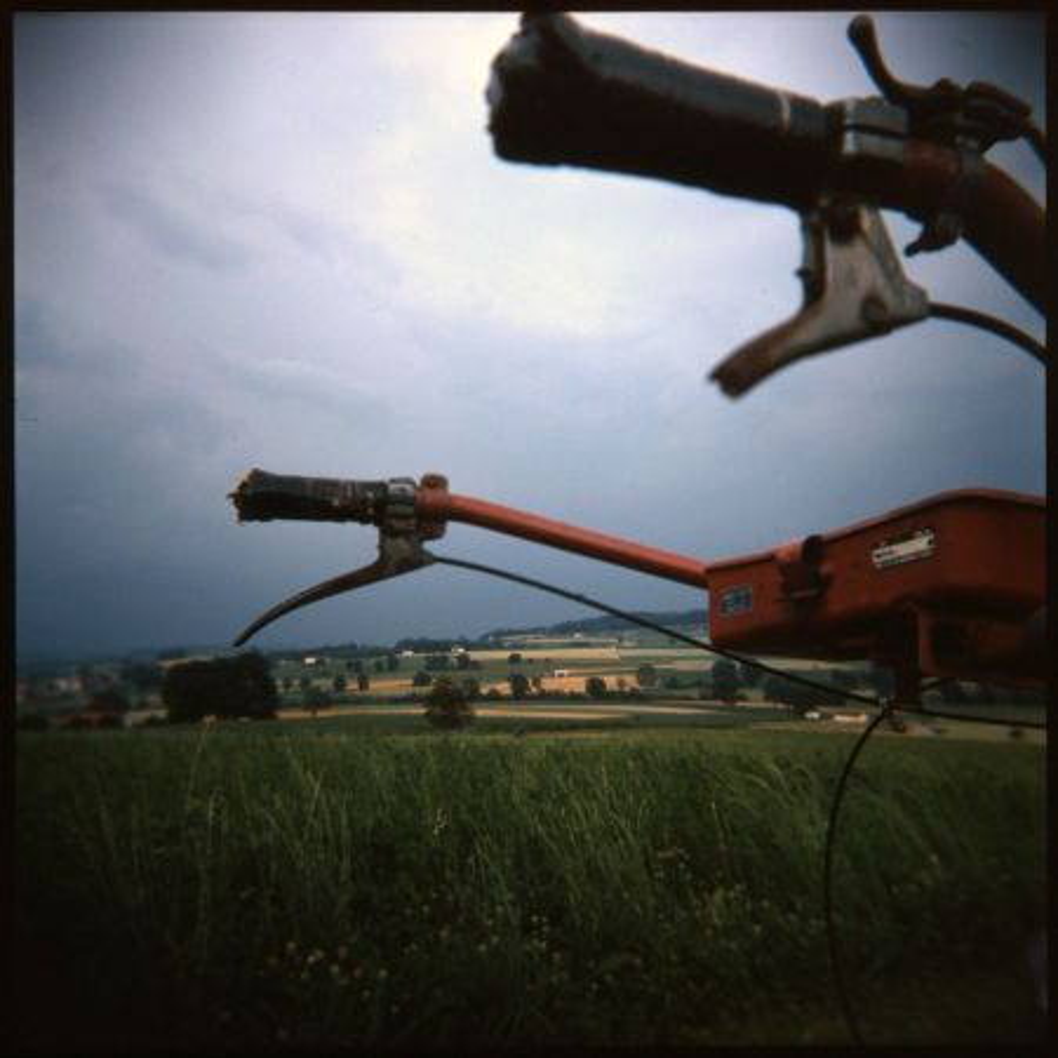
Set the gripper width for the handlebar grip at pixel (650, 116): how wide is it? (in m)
Approx. 0.042m
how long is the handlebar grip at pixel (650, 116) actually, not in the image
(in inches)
Approx. 4.7in
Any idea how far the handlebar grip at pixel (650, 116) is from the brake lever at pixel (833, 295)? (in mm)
Approx. 90mm
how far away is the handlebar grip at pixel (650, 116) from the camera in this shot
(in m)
Approx. 0.316m
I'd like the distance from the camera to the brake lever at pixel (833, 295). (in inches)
Approx. 13.1in
